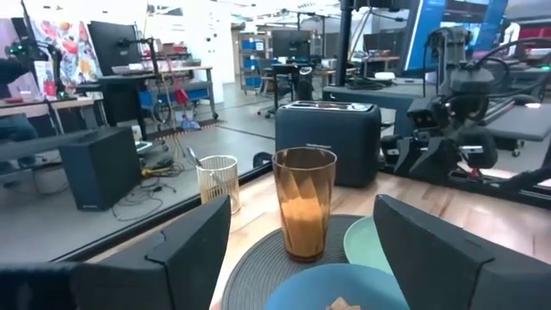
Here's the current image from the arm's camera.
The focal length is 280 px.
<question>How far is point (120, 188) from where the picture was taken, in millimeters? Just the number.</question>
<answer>2481</answer>
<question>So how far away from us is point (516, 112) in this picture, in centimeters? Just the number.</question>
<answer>102.1</answer>
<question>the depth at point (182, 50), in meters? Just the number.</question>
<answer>5.230</answer>
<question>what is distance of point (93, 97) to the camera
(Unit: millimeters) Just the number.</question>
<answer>2673</answer>
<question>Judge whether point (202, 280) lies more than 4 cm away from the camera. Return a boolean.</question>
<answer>true</answer>
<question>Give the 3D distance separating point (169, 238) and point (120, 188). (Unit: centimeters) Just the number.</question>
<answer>278.9</answer>
